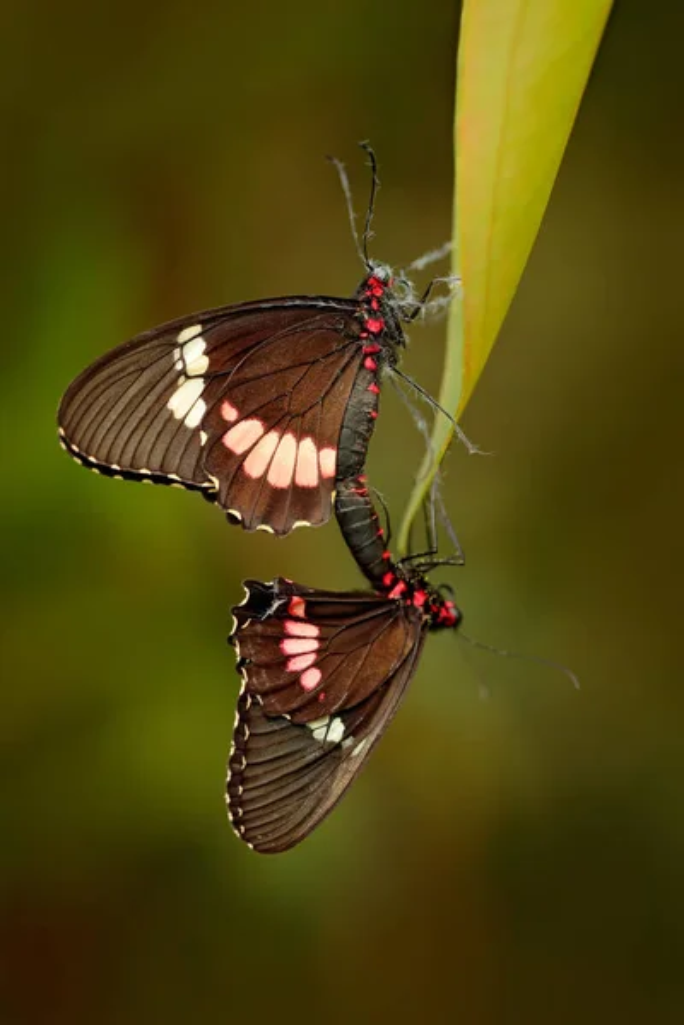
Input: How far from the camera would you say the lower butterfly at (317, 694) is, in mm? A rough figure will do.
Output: about 193 millimeters
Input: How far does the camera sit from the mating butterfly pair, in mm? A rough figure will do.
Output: about 185 millimeters
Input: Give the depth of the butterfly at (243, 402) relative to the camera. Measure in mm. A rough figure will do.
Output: about 191 millimeters
